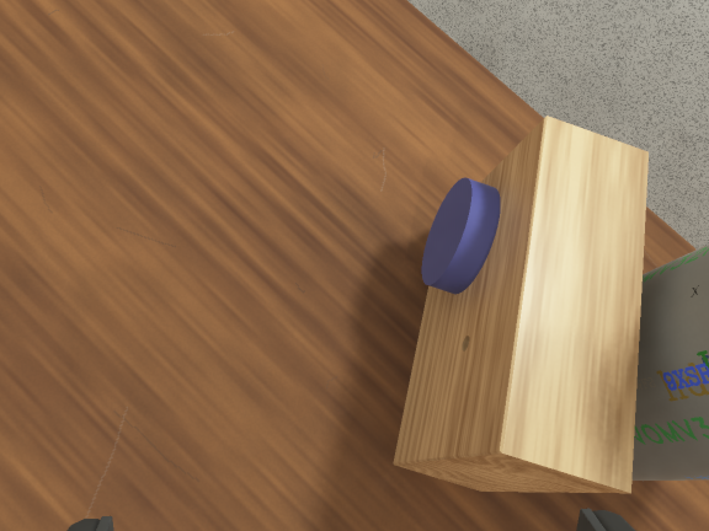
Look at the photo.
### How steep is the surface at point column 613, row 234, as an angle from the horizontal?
0 degrees

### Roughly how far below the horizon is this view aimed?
64 degrees

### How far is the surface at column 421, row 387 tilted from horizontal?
90 degrees

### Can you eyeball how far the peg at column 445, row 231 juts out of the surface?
0.9 cm

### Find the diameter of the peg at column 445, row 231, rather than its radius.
3.6 cm

